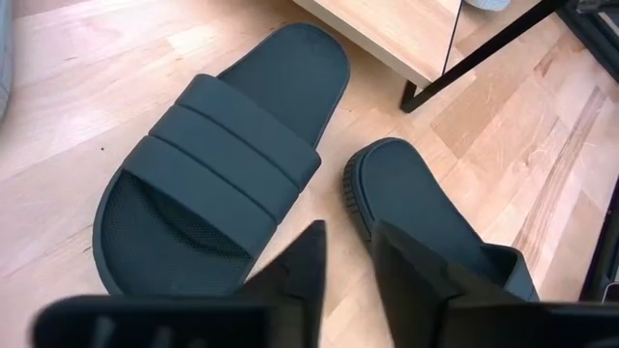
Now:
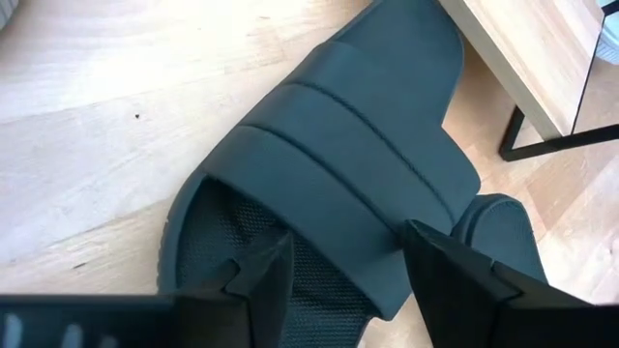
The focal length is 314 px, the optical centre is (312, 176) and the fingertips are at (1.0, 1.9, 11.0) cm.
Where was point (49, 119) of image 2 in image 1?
[45, 164]
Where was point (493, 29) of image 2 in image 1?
[353, 19]
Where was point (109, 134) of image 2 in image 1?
[86, 165]
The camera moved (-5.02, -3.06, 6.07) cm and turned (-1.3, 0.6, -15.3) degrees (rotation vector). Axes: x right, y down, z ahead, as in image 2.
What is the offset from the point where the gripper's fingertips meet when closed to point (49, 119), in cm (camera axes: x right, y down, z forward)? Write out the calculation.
In image 1: (45, 164)
Lens distortion: small
Without the rotation = (45, 164) rotated by (1.3, -0.6, 15.3) degrees = (52, 85)
Shift in y = 85 - 119 = -34 px
Pixels from centre = 85 - 176 = -91 px
Depth = (focal length · move down - pixels from centre · move ahead) / shift = (314 · (-3.06) - (-91) · 6.07) / (-34) = (-960.84 - (-552.37)) / (-34) = -408.47 / (-34) = 12.0 cm
Right of the camera ≈ -10.2 cm
Down from the camera ≈ -2.2 cm
Offset = (right, down, depth) - fingertips = (-10.2, -2.2, 12.0) - (1.0, 1.9, 11.0) = (-11.2, -4.1, 1.0) cm
Is that point where the fingertips would close? no
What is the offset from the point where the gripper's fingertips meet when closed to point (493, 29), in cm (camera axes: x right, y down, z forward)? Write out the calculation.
In image 1: (353, 19)
Lens distortion: small
Without the rotation = (353, 19) rotated by (1.3, -0.6, 15.3) degrees = (391, 27)
Shift in x = 391 - 493 = -102 px
Pixels from centre = 391 - 312 = 79 px
Depth = (focal length · move right - pixels from centre · move ahead) / shift = (314 · (-5.02) - 79 · 6.07) / (-102) = (-1576.28 - 479.53) / (-102) = -2055.81 / (-102) = 20.2 cm
Right of the camera ≈ 11.8 cm
Down from the camera ≈ -9.6 cm
Offset = (right, down, depth) - fingertips = (11.8, -9.6, 20.2) - (1.0, 1.9, 11.0) = (10.8, -11.5, 9.2) cm
Is that point where the fingertips would close? no
